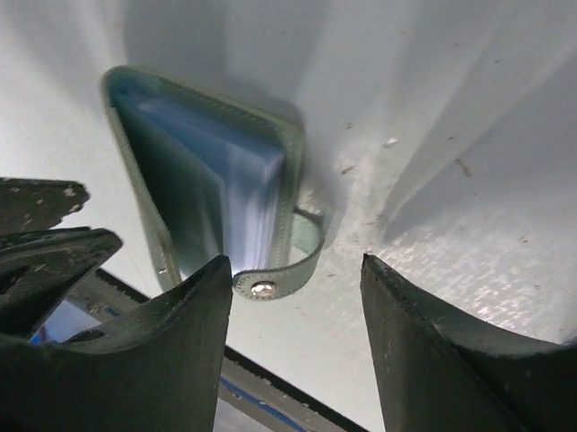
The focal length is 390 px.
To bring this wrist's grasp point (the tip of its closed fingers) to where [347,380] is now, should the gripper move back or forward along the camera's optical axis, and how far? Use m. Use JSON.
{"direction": "forward", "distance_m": 0.100}

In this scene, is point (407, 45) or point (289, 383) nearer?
point (407, 45)

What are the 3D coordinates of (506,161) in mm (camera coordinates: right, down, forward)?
(60, -15, 105)

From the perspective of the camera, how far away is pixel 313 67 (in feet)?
0.368

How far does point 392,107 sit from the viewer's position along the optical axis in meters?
0.110

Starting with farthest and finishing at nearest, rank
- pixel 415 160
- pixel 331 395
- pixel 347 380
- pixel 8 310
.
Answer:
pixel 331 395
pixel 347 380
pixel 8 310
pixel 415 160

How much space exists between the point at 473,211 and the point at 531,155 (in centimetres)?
2.5

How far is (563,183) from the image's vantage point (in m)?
0.101

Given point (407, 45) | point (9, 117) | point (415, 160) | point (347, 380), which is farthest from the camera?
point (347, 380)

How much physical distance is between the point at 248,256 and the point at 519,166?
0.339 ft

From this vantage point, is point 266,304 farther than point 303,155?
Yes

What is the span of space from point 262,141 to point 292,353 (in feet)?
0.568

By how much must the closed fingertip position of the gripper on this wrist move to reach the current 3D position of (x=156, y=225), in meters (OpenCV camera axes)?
(-0.055, -0.014, 0.006)

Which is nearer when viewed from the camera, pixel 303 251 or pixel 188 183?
pixel 188 183

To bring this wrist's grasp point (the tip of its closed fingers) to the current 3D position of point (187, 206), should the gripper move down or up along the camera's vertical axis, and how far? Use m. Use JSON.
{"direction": "up", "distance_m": 0.022}

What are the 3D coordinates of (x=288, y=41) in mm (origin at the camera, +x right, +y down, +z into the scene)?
(0, -50, 110)

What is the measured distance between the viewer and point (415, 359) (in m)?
0.079

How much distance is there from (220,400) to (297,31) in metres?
0.402

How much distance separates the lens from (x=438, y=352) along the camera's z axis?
0.066 metres

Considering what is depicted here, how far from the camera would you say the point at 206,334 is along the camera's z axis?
10.4cm

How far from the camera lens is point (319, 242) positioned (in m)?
0.162

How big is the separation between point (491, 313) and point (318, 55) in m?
0.115

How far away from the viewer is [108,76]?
14.7 cm

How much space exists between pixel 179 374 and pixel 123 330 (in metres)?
0.016

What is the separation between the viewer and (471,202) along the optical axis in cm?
11.9

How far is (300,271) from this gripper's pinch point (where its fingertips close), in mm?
15

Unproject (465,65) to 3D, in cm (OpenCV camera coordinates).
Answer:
(4.3, -3.7, 9.3)
